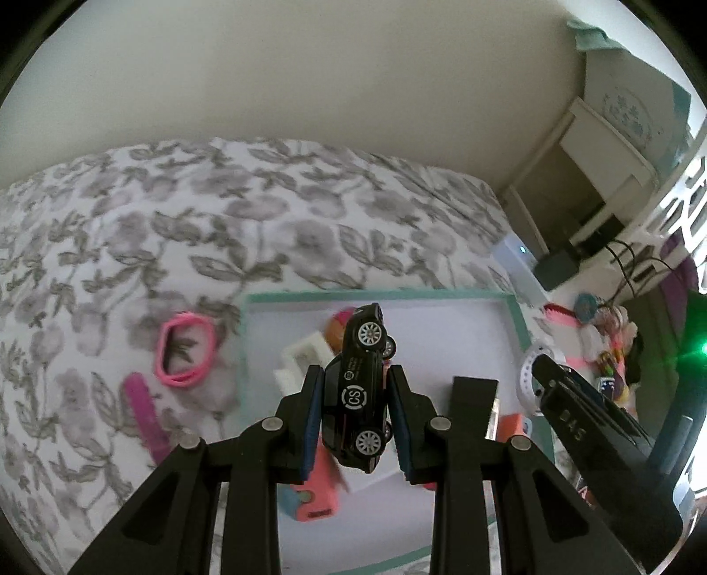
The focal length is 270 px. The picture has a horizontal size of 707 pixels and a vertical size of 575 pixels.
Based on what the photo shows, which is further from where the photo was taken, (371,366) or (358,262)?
(358,262)

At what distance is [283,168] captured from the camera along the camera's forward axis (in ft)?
1.04

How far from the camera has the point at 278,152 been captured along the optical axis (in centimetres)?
33.0

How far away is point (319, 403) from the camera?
10.3 centimetres

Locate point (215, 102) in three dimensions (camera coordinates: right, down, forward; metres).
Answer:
(-0.212, -0.311, 0.294)

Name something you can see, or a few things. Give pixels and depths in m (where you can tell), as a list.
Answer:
- watch strap (528, 376)
- black toy car (360, 389): 0.105 m
- white block (305, 354): 0.195 m
- teal-rimmed white tray (464, 296): 0.272 m
- pink band (185, 351)
- black box (475, 407): 0.205 m

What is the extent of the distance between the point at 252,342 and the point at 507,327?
28.4cm

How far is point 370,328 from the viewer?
113 mm

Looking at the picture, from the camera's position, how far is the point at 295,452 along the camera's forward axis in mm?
72

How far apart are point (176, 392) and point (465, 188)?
49.9cm

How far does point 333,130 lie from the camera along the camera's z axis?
38.1 centimetres

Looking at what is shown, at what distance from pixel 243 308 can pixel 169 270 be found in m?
0.10

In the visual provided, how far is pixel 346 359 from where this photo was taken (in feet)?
0.36

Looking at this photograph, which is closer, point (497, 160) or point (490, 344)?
point (490, 344)

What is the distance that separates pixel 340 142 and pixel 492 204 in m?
0.29

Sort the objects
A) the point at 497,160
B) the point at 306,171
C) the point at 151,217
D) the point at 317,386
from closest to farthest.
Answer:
the point at 317,386
the point at 151,217
the point at 306,171
the point at 497,160

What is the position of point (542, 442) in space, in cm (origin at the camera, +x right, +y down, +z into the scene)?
(21.7, 15.8, 22.4)

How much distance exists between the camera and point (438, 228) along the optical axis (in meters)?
0.34
